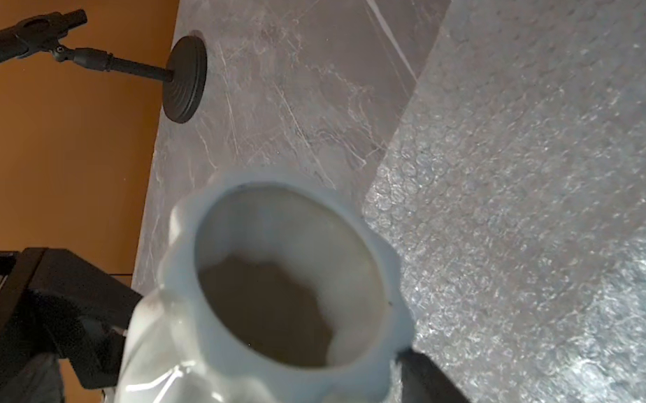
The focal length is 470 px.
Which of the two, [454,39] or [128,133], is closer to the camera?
[454,39]

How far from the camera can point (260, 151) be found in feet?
1.563

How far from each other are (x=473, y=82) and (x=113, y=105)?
1.917 feet

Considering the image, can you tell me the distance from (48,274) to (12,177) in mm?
568

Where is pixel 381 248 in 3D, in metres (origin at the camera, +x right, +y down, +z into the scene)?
(0.011, 0.008, 0.105)

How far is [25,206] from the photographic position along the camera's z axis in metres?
0.645

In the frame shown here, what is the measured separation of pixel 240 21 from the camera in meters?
0.525

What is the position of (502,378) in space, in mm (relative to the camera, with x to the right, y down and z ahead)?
(89, 83, 290)

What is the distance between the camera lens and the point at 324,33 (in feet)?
1.348

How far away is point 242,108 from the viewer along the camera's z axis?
509 mm

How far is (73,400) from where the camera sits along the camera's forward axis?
0.715 meters

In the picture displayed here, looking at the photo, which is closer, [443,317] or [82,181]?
[443,317]

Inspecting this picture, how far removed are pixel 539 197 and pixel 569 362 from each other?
73 millimetres

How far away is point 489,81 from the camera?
0.297 meters

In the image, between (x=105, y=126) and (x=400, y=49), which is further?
(x=105, y=126)

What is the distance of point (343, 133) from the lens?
1.267 feet

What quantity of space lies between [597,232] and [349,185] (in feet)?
0.537

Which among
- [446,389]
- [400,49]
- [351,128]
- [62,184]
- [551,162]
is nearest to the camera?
[446,389]

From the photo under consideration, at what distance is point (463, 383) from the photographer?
30.6 centimetres

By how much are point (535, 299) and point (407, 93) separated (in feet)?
0.462

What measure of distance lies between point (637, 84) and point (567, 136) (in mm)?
36

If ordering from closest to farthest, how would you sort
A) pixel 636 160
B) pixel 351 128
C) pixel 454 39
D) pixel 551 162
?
pixel 636 160 < pixel 551 162 < pixel 454 39 < pixel 351 128

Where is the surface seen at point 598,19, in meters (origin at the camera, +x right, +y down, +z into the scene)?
(0.135, -0.087, 0.256)
